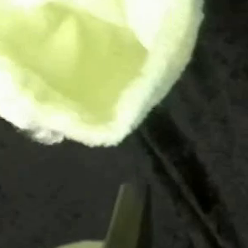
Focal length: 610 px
Of the spot at column 198, row 132 and the spot at column 25, row 214, the one sitting further away is the spot at column 25, row 214.
As far as I can tell, the spot at column 169, row 153 is 15 in from the camera.
The spot at column 217, row 222 and the spot at column 236, row 113 are 3 in apart.
Along the camera's viewing axis, the spot at column 236, row 113 is 14 in out.
The range from the camera to the spot at column 217, row 222 is 15 in.
